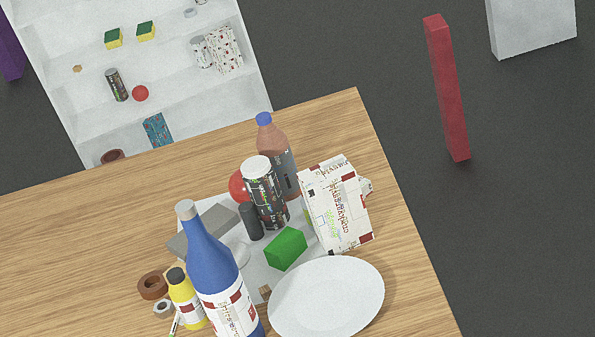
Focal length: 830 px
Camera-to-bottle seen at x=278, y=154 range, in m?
1.60 meters
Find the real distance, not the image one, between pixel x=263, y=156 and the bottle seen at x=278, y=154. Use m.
0.06 meters
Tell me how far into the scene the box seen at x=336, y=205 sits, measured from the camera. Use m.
1.44 meters
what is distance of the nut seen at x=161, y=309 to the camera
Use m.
1.51 meters
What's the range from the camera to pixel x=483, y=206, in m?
2.69 meters
